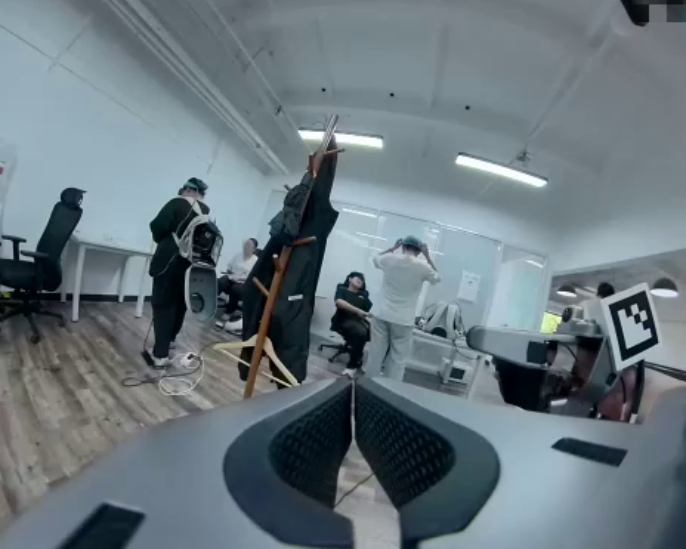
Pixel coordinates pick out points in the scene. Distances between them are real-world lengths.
- Determine the distance from the spot at (206, 335) to the spot at (501, 188).
- About 5.21 metres
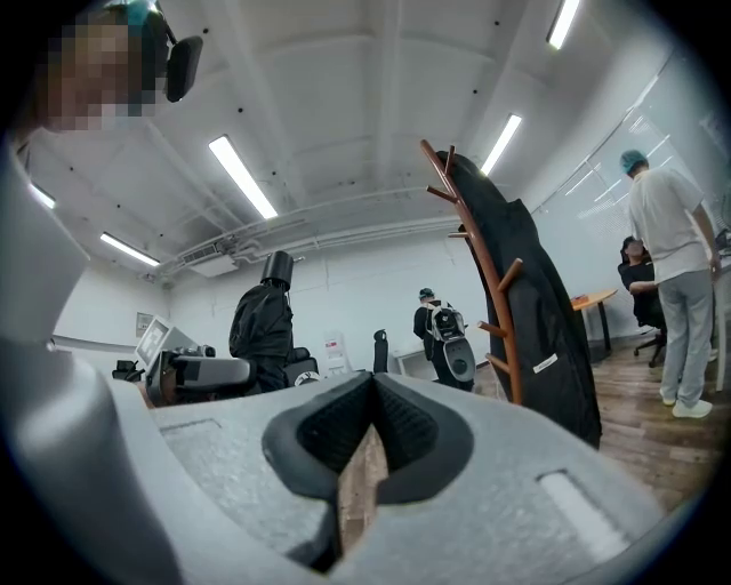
- Determine the distance from the spot at (455, 289) to the spot at (449, 166).
- About 3.04 metres
